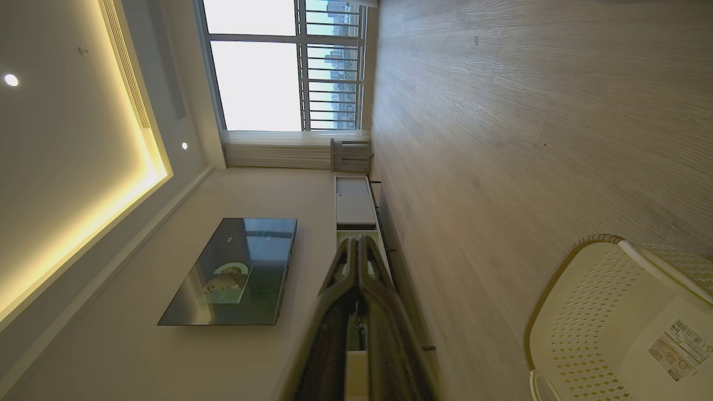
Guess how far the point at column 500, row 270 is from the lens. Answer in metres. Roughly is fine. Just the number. 0.8
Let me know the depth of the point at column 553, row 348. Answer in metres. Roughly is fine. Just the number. 0.5
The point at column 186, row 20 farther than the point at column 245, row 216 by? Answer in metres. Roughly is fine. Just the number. 0.5
